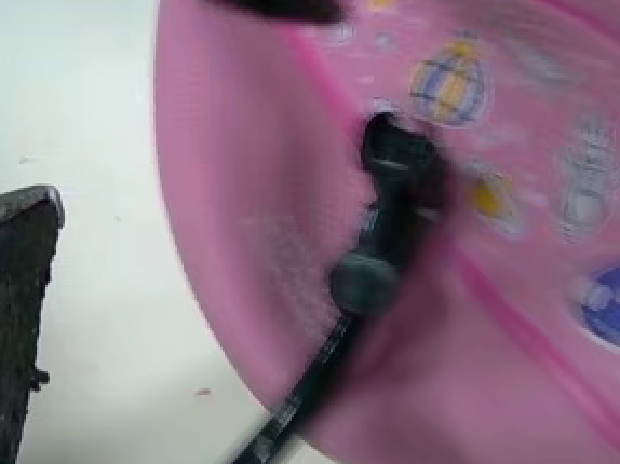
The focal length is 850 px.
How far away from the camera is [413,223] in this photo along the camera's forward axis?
17.1cm

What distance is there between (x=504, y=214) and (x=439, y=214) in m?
0.013

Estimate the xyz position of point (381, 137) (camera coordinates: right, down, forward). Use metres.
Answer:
(0.014, -0.020, 0.174)

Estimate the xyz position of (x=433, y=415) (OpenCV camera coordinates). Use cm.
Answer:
(2.4, 3.6, 17.2)

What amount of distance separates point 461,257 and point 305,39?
0.060 meters

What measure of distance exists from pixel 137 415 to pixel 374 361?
0.294 ft

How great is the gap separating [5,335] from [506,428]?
0.364 ft

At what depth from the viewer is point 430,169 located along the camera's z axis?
17.2 centimetres

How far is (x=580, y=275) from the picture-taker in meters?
0.164

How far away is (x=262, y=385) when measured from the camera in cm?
17.7

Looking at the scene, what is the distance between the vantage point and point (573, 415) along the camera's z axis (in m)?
0.163

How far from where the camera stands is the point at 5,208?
0.271ft

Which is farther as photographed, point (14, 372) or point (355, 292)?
point (355, 292)

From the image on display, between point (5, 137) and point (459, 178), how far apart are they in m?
0.158

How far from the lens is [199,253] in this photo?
0.600 feet

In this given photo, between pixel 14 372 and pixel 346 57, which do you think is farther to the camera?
pixel 346 57

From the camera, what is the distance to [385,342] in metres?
0.176

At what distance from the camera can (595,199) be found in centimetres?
16.2

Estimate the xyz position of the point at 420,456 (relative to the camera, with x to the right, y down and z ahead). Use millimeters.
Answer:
(21, 43, 171)

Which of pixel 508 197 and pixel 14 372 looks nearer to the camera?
pixel 14 372

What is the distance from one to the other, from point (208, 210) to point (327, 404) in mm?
48
